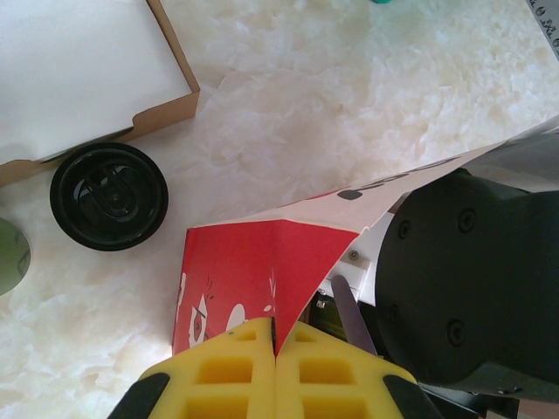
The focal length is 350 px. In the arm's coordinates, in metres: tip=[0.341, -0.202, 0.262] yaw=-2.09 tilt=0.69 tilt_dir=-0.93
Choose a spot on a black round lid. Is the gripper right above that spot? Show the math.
Black round lid: at (109, 195)
Where the gripper would land: (193, 289)
Offset right in the picture ≈ -0.076 m
Offset up in the picture ≈ 0.081 m
Picture right, in the arm's axes = (cos(yaw), sin(yaw)) = (cos(-2.09), sin(-2.09)) = (-0.496, -0.868)
Picture up, in the arm's axes = (-sin(yaw), cos(yaw)) = (0.868, -0.496)
Move = offset right · picture right + offset up · picture up = -0.076 · (-0.496, -0.868) + 0.081 · (0.868, -0.496) = (0.108, 0.026) m
Target = tip + move = (0.341, -0.202) + (0.108, 0.026) = (0.449, -0.176) m
Length of the move = √(0.108² + 0.026²) = 0.111 m
Lined up (within 0.02 m)? 0.111 ≥ 0.02, so no
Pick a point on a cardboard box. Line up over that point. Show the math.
Cardboard box: at (179, 109)
Where the gripper would land: (193, 289)
Offset right in the picture ≈ -0.023 m
Offset up in the picture ≈ 0.161 m
Picture right, in the arm's axes = (cos(yaw), sin(yaw)) = (cos(-2.09), sin(-2.09)) = (-0.496, -0.868)
Picture up, in the arm's axes = (-sin(yaw), cos(yaw)) = (0.868, -0.496)
Move = offset right · picture right + offset up · picture up = -0.023 · (-0.496, -0.868) + 0.161 · (0.868, -0.496) = (0.151, -0.060) m
Target = tip + move = (0.341, -0.202) + (0.151, -0.060) = (0.492, -0.262) m
Length of the move = √(0.151² + (-0.060)²) = 0.162 m
Already lined up (within 0.02 m)? 0.162 ≥ 0.02, so no
